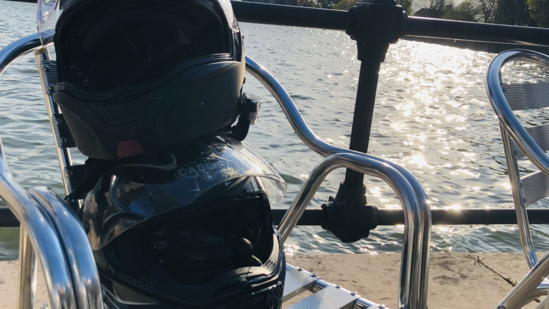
Give the depth of the clear helmet visor near x=179, y=187 relative to the camera.
A: 25.9 in B: 41.6 in
-> B
For this image, determine the depth of the black motorcycle helmet near x=144, y=60.
A: 43.6 in B: 177.5 in C: 88.0 in D: 358.2 in
-> A
Taking depth into account, what's the distance between the clear helmet visor near x=179, y=187 and the black motorcycle helmet near x=144, y=60?
A: 7.2 in B: 15.0 in
-> A
